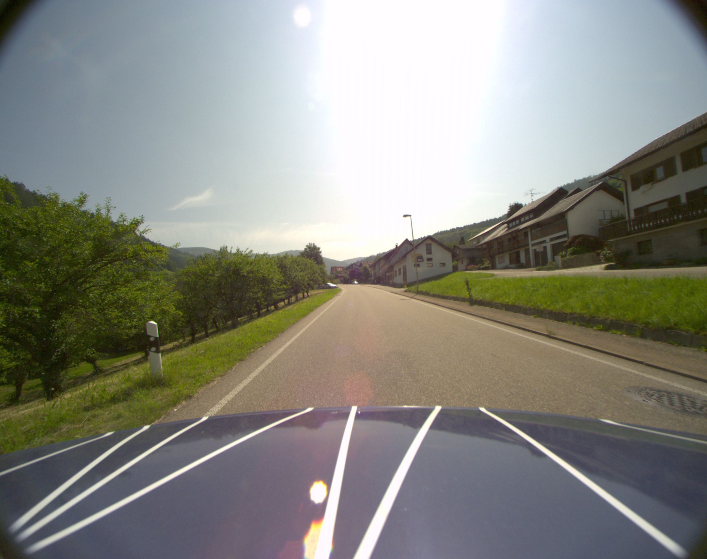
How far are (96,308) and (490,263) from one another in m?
55.4

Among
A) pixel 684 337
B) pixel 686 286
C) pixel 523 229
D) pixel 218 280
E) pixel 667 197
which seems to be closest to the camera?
pixel 684 337

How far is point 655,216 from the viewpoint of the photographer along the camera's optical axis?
16.3m

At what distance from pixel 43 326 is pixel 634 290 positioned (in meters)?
15.1

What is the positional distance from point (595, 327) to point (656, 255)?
18.1 m

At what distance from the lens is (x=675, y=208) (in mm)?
15285

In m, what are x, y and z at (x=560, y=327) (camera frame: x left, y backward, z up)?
(-6.19, -7.47, -1.35)

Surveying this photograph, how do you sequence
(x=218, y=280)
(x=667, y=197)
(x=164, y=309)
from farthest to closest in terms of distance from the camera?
(x=667, y=197), (x=218, y=280), (x=164, y=309)

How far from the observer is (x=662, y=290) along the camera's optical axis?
655 centimetres

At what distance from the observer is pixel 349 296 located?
90.0 ft

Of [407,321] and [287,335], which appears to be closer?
[287,335]

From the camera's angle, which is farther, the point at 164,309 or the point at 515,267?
the point at 515,267

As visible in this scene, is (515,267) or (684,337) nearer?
(684,337)

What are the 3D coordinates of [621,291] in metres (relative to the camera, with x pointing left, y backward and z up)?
(-7.94, -7.40, -0.29)

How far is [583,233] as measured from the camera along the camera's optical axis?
98.6ft

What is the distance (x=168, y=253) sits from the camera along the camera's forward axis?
7204 mm

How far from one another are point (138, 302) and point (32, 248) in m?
2.29

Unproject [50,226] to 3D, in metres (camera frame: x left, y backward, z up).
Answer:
(7.16, -5.84, 1.31)

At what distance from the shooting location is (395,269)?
57.3 m

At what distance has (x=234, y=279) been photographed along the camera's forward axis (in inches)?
541

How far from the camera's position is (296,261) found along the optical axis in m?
30.4

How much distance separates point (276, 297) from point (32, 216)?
53.1 ft

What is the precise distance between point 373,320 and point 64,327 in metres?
9.45
